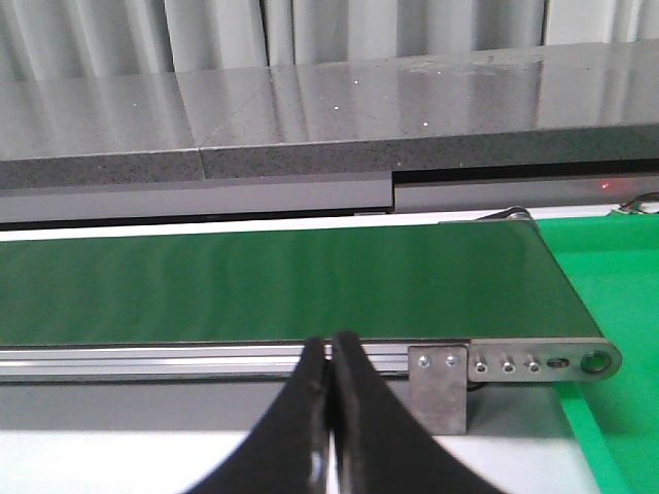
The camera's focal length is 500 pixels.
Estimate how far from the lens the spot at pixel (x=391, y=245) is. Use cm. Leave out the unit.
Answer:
36.4
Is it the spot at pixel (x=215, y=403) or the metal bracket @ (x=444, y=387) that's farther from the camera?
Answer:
spot at pixel (x=215, y=403)
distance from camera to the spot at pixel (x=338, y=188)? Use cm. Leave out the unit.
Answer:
53.9
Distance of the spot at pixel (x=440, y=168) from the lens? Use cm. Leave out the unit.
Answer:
51.3
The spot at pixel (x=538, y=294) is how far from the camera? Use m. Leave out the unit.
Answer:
0.297
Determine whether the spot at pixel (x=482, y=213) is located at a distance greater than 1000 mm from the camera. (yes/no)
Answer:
No
